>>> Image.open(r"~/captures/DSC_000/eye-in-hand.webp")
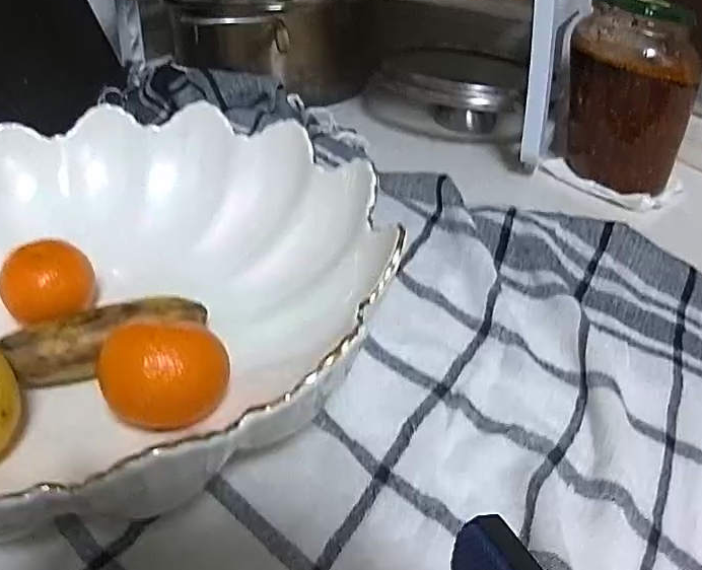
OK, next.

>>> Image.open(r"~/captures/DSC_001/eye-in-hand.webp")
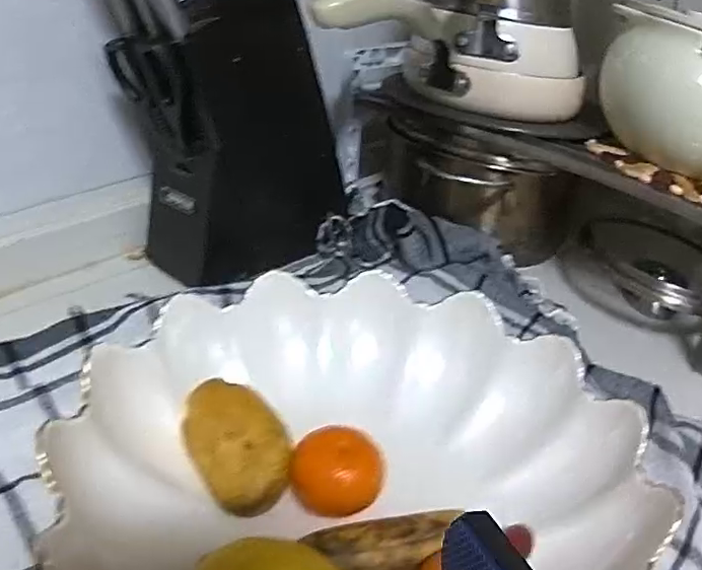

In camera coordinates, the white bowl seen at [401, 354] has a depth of 0.38 m.
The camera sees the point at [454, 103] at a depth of 0.53 m.
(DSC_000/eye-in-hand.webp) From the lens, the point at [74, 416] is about 0.23 m away.
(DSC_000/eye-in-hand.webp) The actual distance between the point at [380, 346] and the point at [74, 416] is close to 0.14 m.
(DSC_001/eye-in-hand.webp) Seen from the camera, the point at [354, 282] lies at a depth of 0.39 m.
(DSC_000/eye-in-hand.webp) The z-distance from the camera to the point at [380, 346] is 0.29 m.
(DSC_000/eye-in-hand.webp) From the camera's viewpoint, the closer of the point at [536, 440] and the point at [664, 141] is the point at [536, 440].
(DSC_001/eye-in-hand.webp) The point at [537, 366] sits 0.35 m from the camera.
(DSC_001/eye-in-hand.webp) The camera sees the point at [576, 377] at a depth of 0.33 m.
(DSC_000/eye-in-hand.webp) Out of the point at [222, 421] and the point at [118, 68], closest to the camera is the point at [222, 421].
